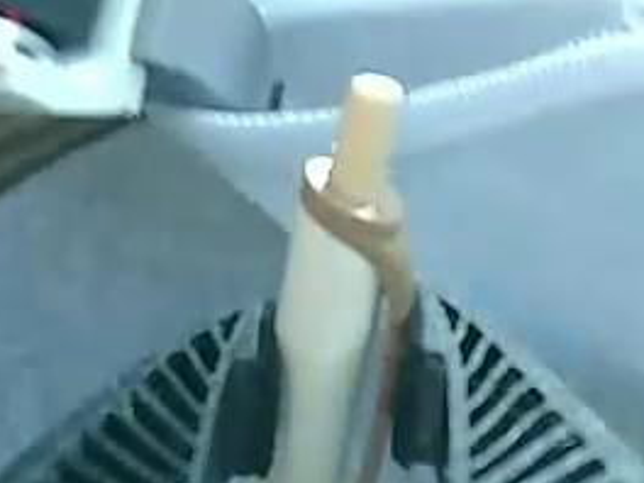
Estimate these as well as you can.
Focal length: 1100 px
- Who is nearer to the camera, the spot at 128,101 or the pen at 318,337?
- The pen at 318,337.
- Could you estimate how far the spot at 552,479 is from the camera? Round it.
- 4 inches.
- For this image, determine the depth of the spot at 174,413. Round it.
- 4 inches.
- Can you tell how far the spot at 25,315 is from the camera? Round it.
- 21 inches.
- Is the spot at 10,101 nearer the camera than the spot at 379,54, or is it the reverse?
- The spot at 10,101.
- Compute the norm of the vector from the spot at 10,101 to the spot at 552,479. Round it.
- 4 inches.
